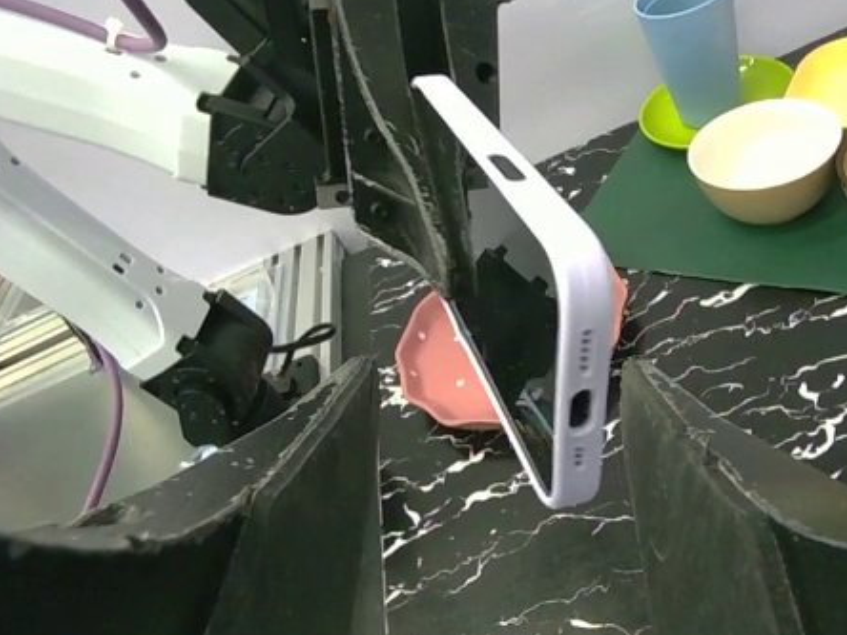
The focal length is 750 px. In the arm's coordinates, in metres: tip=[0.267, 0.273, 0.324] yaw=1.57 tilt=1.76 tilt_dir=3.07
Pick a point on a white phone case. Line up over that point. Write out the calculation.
White phone case: pixel (578, 258)
Spot straight below the gripper: (552, 474)
Gap right in the picture: about 0.021 m
Gap up in the picture: about 0.015 m
Picture right, in the arm's axes = (cos(yaw), sin(yaw)) = (cos(1.57), sin(1.57)) = (0.001, 1.000)
Picture up, in the arm's axes = (-sin(yaw), cos(yaw)) = (-1.000, 0.001)
Move = gap right * picture right + gap up * picture up = 0.021 * (0.001, 1.000) + 0.015 * (-1.000, 0.001) = (-0.015, 0.021) m
Goal = tip + move = (0.267, 0.273) + (-0.015, 0.021) = (0.252, 0.294) m
Distance to move = sqrt((-0.015)^2 + 0.021^2) = 0.026 m
Lined up before moving (within 0.02 m)? 0.026 >= 0.02, so no
